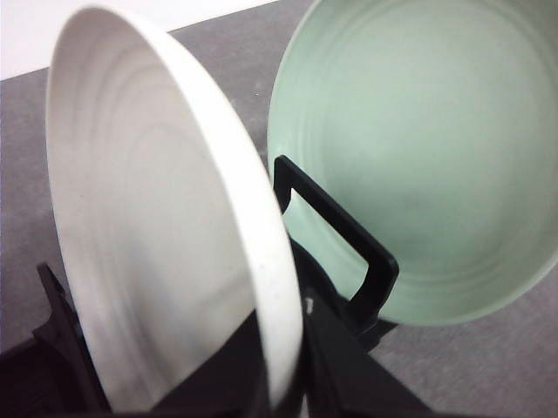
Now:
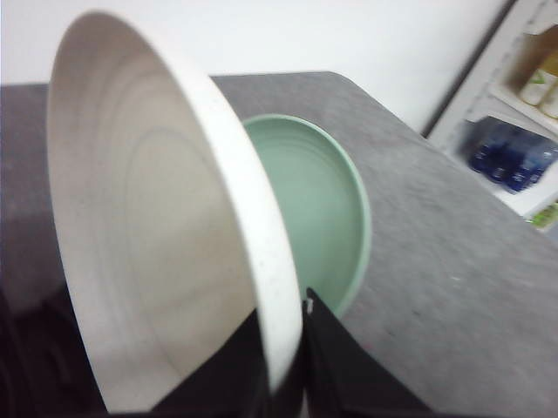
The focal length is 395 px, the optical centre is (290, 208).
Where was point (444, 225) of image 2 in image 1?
out of view
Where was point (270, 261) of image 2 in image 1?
moved
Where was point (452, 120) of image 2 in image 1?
out of view
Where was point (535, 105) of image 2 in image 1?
out of view
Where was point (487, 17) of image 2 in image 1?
out of view
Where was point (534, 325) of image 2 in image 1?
out of view
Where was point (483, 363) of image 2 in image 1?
out of view
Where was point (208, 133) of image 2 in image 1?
moved
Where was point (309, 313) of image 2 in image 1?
on the gripper
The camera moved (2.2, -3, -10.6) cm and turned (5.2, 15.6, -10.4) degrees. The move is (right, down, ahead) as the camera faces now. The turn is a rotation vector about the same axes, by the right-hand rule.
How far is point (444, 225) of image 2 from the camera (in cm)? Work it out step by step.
Same point in image 1: out of view, so can't triangulate
Depth ≈ 62.6 cm
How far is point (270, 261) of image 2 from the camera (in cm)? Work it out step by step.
Same point in image 1: it moved, so can't triangulate
Depth ≈ 8.7 cm
